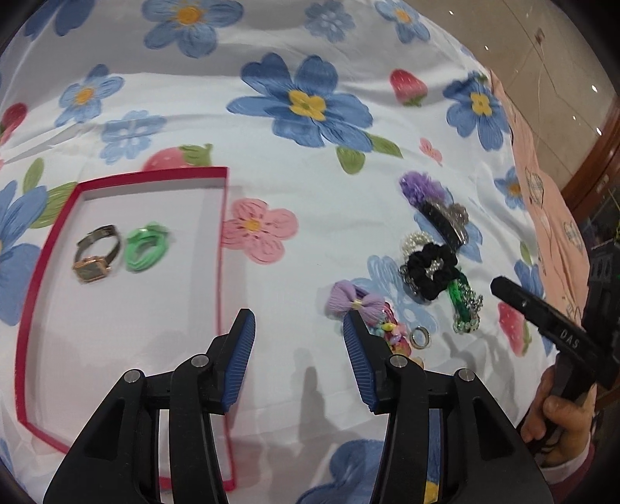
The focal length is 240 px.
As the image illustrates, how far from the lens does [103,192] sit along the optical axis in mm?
216

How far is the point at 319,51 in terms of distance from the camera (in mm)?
354

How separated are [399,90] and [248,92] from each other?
353 millimetres

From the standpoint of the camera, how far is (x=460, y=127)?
18.36 inches

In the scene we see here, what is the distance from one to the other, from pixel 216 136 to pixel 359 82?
358 mm

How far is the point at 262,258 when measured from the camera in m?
0.221

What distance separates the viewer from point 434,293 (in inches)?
9.03

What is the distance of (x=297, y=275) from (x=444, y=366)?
182mm

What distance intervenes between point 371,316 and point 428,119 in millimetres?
562

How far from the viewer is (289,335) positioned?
0.187m

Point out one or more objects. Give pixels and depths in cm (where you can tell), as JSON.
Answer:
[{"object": "red-rimmed tray", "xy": [223, 248], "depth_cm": 21.6}, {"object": "green coil tie", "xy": [145, 248]}, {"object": "pink cover", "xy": [550, 202]}, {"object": "silver ring", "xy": [420, 336]}, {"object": "lilac bow", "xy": [355, 302], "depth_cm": 19.6}, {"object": "gold watch", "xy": [95, 255]}]

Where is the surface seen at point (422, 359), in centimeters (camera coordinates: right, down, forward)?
(12.3, 10.4, 19.9)

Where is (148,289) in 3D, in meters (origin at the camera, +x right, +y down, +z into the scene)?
(-0.132, 0.030, 0.179)

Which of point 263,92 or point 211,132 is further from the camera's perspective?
point 263,92

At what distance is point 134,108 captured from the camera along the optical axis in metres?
0.266

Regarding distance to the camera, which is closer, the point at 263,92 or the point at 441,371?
the point at 441,371

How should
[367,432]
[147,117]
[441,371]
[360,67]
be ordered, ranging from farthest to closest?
1. [360,67]
2. [147,117]
3. [441,371]
4. [367,432]

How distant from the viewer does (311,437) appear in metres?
0.139
